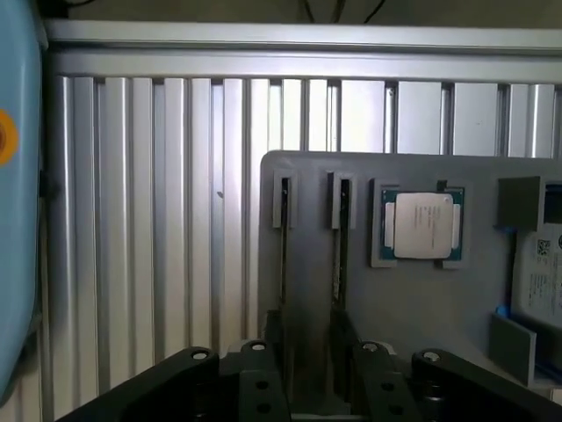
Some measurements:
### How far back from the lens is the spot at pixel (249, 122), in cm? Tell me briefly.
Approximately 23.9 centimeters.

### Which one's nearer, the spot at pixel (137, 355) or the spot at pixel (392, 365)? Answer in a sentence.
The spot at pixel (392, 365) is closest.

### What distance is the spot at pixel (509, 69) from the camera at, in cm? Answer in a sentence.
I'd estimate 23.9 centimeters.

